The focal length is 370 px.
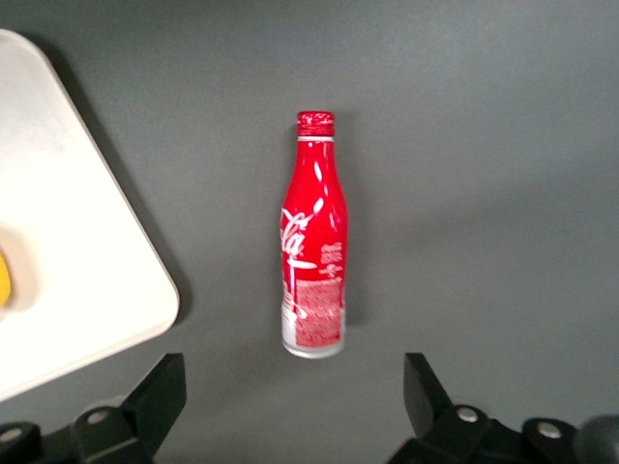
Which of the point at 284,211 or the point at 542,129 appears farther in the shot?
the point at 542,129

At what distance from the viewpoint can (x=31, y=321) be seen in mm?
334

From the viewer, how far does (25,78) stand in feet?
0.943

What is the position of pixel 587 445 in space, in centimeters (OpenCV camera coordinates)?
(6.2, 4.8, 8.4)

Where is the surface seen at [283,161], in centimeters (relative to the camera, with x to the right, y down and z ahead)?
(-2.5, -5.7, 30.4)

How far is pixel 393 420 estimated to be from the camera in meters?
0.361

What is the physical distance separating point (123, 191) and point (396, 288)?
247mm

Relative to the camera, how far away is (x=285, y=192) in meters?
0.310

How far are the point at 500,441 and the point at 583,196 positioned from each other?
0.969 feet

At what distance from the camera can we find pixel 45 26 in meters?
0.280

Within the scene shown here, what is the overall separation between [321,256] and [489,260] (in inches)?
6.17

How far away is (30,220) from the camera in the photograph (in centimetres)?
31.4

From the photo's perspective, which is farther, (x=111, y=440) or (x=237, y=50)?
(x=237, y=50)

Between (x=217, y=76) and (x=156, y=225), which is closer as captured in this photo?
(x=217, y=76)

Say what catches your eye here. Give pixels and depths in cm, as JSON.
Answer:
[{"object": "tray", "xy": [68, 243], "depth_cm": 31.8}, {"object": "coke bottle", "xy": [314, 251], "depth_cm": 27.0}]

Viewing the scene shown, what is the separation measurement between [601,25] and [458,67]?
109mm

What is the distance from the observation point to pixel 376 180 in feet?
1.008

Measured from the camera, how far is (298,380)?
13.81 inches
